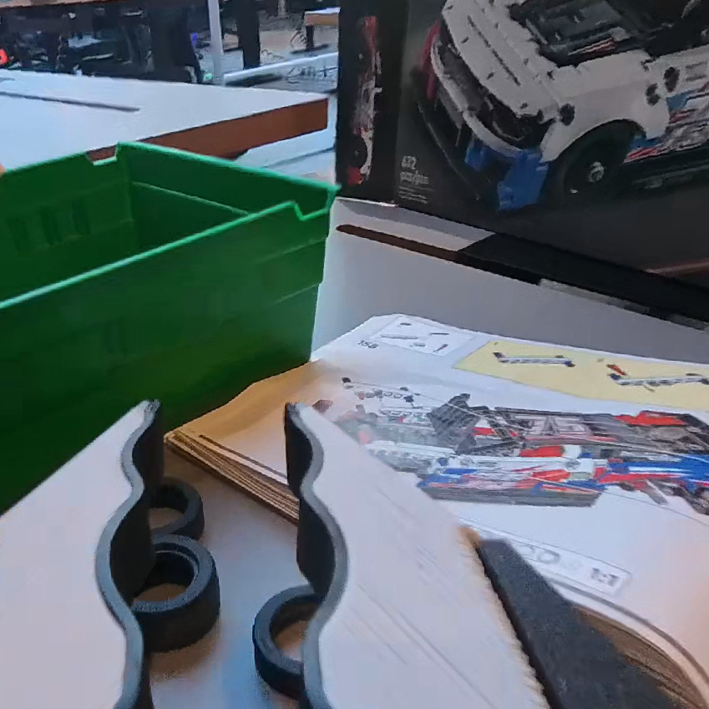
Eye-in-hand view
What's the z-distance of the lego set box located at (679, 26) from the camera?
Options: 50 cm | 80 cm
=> 50 cm
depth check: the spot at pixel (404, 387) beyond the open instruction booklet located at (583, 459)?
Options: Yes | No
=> Yes
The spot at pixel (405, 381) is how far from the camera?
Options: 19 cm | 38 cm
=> 38 cm
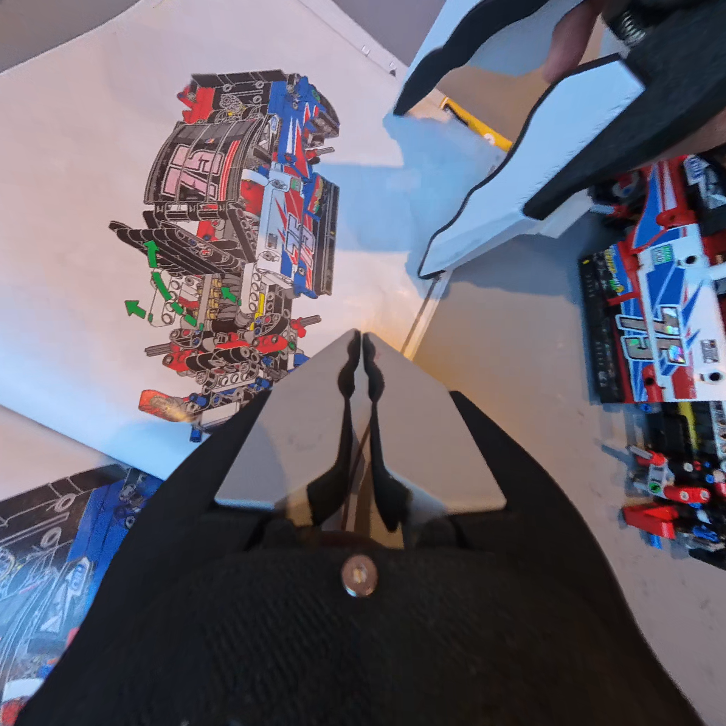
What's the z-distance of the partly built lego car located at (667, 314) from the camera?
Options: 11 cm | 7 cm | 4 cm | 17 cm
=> 17 cm
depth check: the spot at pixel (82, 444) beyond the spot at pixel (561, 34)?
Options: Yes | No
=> No
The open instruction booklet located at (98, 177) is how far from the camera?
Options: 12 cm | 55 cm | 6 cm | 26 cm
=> 12 cm
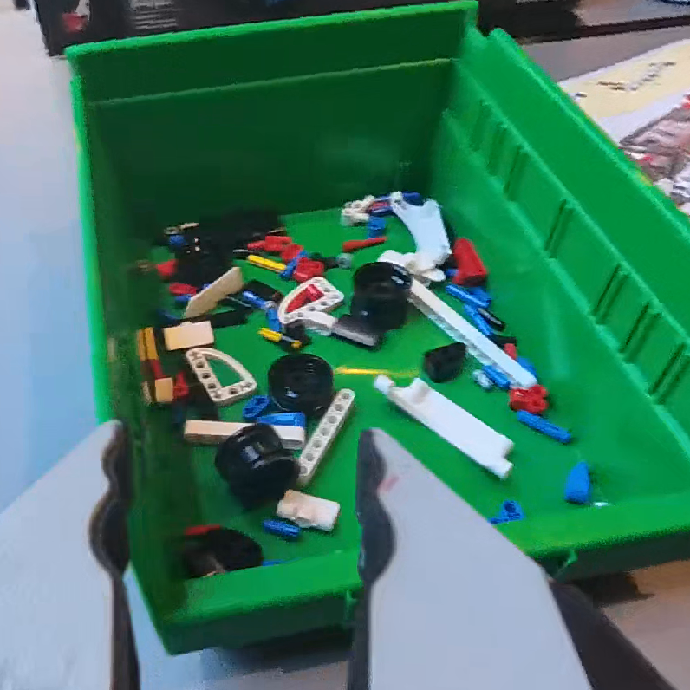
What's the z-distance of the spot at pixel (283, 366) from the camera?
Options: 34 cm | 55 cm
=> 34 cm
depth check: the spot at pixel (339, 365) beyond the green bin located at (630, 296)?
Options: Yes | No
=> Yes
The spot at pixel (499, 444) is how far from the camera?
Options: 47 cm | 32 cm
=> 32 cm
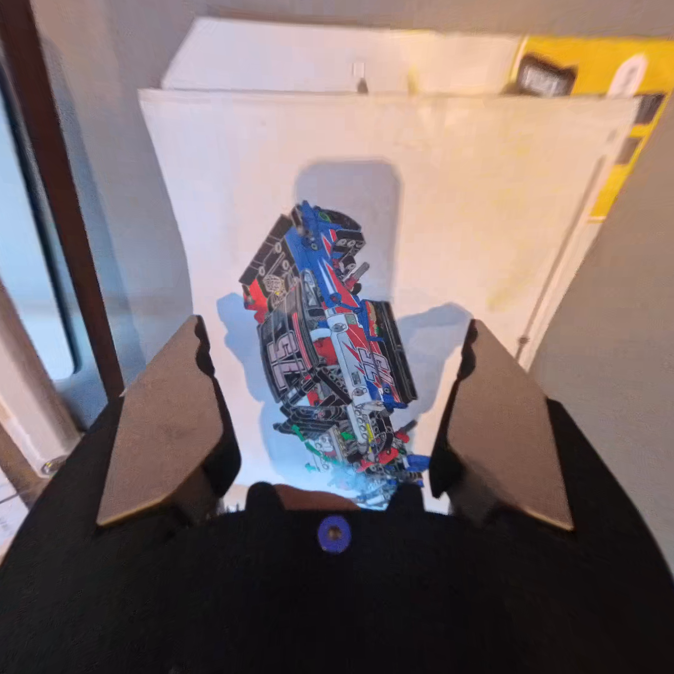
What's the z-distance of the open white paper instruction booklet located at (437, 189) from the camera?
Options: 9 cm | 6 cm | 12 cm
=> 12 cm
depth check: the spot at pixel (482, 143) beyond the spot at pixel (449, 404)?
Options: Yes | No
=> Yes
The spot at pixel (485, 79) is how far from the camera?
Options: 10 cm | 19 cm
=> 10 cm
